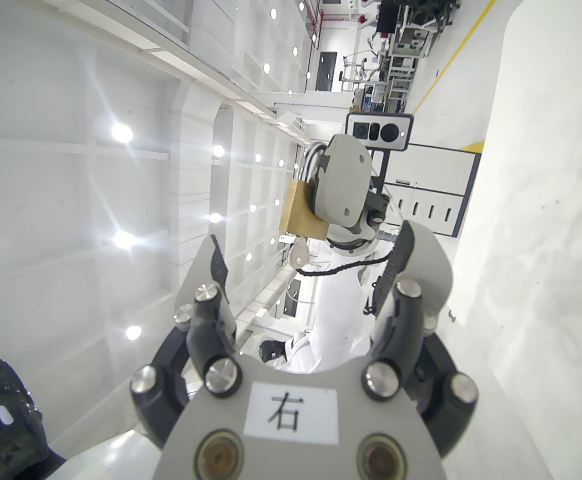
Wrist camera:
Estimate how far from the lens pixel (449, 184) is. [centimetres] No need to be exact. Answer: roughly 185 centimetres
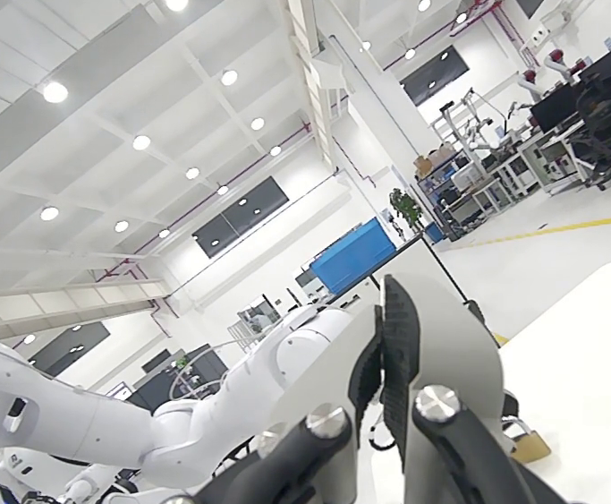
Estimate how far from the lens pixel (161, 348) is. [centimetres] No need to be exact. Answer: roughly 674 centimetres
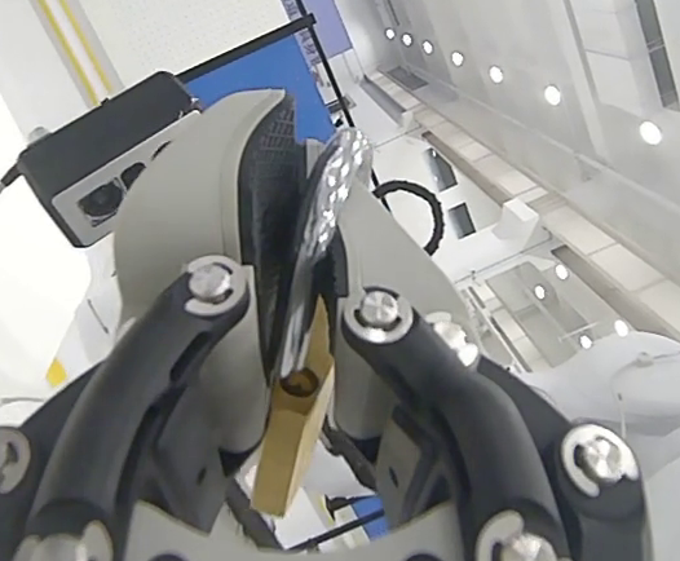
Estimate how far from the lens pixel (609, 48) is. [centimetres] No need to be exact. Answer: roughly 532 centimetres
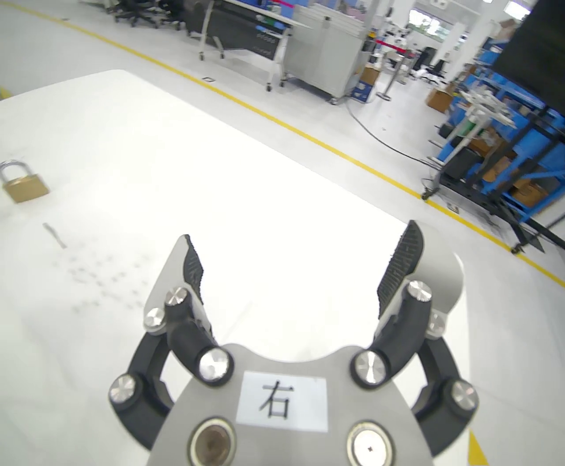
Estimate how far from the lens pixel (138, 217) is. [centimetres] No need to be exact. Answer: roughly 30 centimetres
